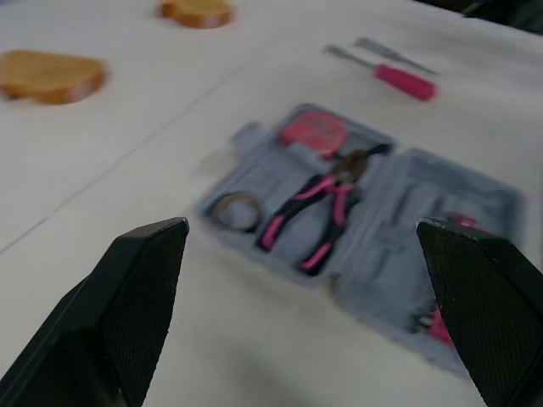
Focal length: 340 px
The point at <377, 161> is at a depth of 13.2 inches.
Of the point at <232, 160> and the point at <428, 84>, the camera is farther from the point at <428, 84>.
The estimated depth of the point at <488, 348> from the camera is 2.8 inches.
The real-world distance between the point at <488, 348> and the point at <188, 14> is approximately 22.8 inches.
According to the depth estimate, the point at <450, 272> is 3.4 inches from the camera.
